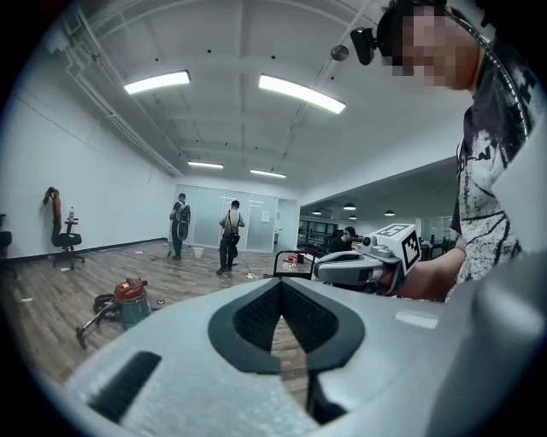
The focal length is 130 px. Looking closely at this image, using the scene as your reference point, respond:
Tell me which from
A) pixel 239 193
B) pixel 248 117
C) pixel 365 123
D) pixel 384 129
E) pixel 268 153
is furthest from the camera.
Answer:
pixel 239 193

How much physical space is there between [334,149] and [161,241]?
699.9 centimetres

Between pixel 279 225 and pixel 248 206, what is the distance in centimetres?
157.8

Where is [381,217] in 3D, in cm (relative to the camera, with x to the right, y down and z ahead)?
(439.8, 3.8, 463.8)

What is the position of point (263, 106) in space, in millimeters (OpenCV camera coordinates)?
(-344, -2655, 2544)

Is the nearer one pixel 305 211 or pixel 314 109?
pixel 314 109

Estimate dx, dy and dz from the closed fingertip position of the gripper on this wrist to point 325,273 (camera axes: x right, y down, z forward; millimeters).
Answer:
(59, 28, 59)

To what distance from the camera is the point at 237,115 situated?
2830 mm

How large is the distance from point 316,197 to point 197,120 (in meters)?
4.665

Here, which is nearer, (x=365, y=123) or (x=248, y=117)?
(x=365, y=123)

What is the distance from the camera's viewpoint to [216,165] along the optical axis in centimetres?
390.4

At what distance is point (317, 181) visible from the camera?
4.646m

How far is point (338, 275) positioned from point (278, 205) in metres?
5.623

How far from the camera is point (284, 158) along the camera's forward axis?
4.655 meters

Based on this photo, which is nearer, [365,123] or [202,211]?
[365,123]

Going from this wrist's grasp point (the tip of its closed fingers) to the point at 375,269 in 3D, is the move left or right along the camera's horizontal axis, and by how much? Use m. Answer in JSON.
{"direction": "right", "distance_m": 0.133}

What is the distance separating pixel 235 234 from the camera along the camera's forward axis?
9.561 ft

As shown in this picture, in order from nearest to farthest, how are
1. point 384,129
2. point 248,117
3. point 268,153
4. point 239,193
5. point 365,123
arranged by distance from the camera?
point 384,129, point 365,123, point 248,117, point 268,153, point 239,193

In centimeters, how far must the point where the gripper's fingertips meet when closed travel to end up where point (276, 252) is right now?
561.4

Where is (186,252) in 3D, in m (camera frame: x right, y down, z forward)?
(-2.838, 1.121, 3.466)

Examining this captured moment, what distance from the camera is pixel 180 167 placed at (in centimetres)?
453.4

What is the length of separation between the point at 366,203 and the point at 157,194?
8.249 m

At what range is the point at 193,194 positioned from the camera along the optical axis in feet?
15.726

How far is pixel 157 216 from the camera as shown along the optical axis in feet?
12.500

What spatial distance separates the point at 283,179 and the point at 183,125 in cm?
437.8

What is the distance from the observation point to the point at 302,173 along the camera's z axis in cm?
565.0

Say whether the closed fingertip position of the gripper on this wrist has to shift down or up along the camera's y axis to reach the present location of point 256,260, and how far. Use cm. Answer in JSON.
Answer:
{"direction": "down", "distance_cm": 134.4}
